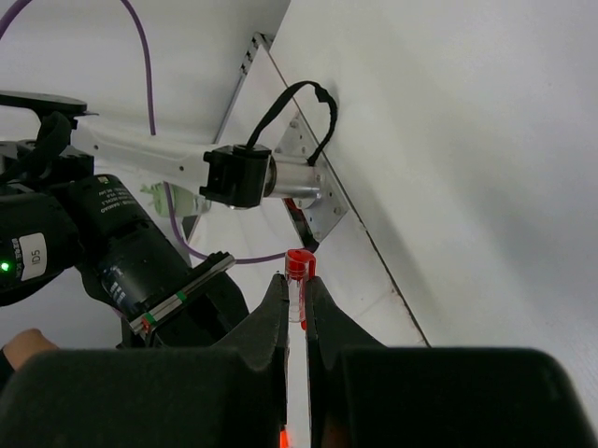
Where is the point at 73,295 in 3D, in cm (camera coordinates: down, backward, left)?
(22.1, -120.4, 76.9)

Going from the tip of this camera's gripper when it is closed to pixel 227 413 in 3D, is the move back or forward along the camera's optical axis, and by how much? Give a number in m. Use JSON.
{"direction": "back", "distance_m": 0.106}

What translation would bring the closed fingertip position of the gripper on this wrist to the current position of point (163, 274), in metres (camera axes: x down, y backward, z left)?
(0.010, -0.104, 0.095)

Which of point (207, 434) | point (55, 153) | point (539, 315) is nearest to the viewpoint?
point (207, 434)

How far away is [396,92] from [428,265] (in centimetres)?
20.8

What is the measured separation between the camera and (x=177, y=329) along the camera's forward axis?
0.22 m

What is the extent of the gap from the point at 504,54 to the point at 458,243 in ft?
0.60

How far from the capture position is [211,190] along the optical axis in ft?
1.57

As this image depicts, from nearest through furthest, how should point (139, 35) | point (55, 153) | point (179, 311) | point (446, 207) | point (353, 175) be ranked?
point (179, 311) → point (55, 153) → point (446, 207) → point (353, 175) → point (139, 35)

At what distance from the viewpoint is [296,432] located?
63.0 cm

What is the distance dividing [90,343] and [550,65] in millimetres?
1621

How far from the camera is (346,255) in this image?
515 millimetres

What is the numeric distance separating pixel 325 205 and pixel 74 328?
1.22 metres

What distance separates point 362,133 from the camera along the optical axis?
1.602ft

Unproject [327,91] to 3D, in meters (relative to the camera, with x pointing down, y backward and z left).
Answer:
(-0.204, -0.543, -0.032)

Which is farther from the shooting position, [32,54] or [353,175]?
[32,54]

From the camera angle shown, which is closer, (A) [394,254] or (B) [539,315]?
(B) [539,315]

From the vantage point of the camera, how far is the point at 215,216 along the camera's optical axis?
88.5cm

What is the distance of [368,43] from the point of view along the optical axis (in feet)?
1.55

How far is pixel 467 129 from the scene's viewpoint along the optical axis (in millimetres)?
368

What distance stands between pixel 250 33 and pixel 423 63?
0.44 m

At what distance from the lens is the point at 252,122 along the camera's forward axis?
0.73 metres

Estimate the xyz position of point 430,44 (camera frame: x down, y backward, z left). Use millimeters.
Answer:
(-202, -400, -136)

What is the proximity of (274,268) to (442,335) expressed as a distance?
34.4cm

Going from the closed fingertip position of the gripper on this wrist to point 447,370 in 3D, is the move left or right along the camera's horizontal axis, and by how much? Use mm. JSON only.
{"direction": "right", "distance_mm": 16}

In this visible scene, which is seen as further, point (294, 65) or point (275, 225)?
point (275, 225)

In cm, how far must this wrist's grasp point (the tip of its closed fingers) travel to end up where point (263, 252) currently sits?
55.8
